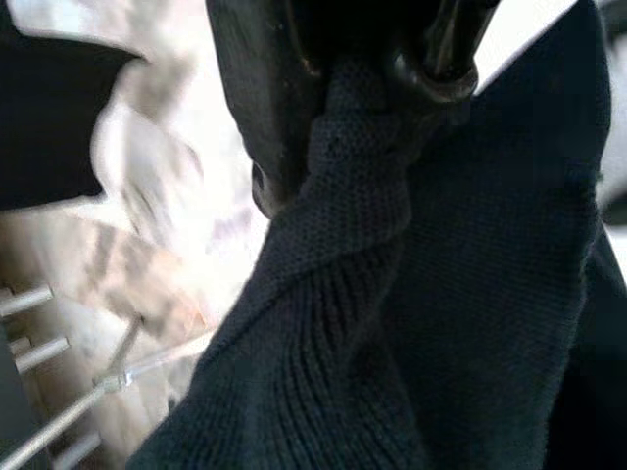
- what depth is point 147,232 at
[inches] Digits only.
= 42.3
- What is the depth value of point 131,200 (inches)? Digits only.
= 42.1
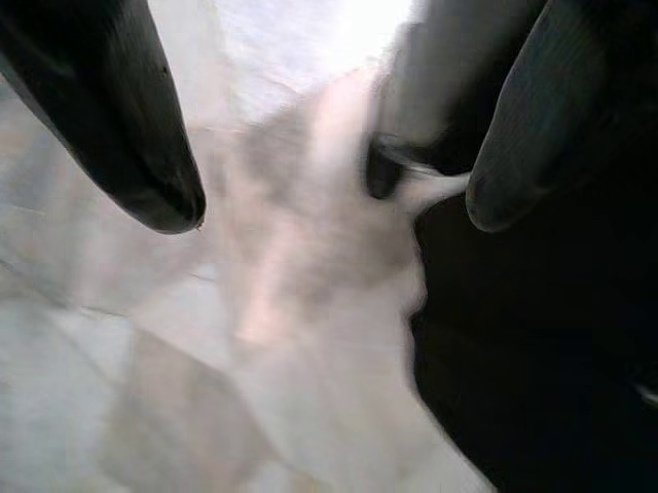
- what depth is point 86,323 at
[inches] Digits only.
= 25.6
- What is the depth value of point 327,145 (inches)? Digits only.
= 23.4
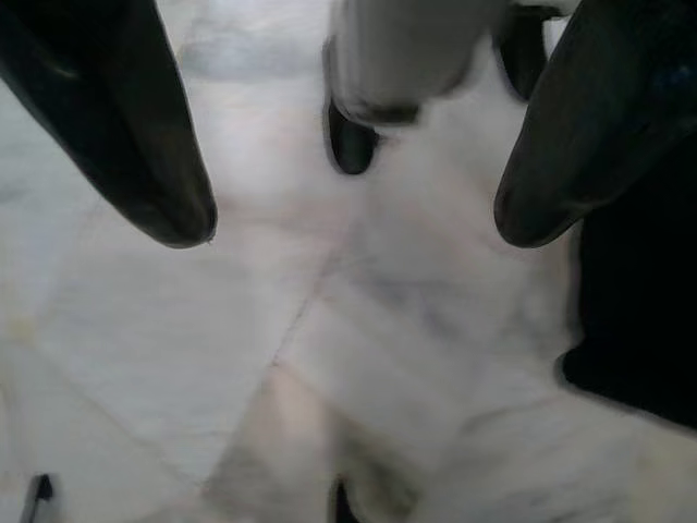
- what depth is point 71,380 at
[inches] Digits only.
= 23.8
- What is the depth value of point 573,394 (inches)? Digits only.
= 29.1
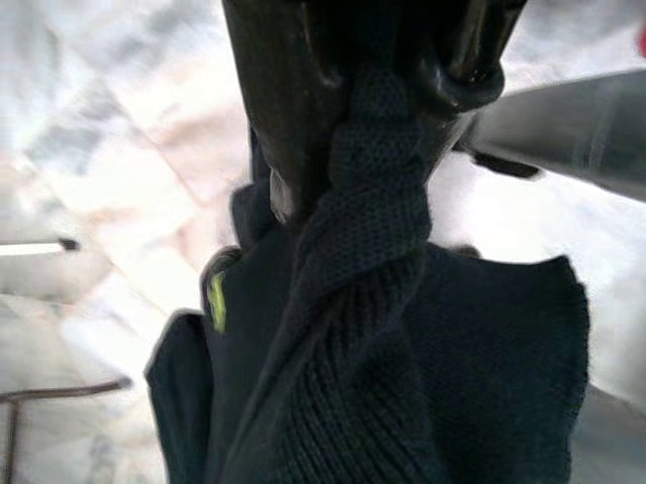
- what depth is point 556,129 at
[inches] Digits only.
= 12.4
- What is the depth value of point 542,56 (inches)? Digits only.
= 28.8
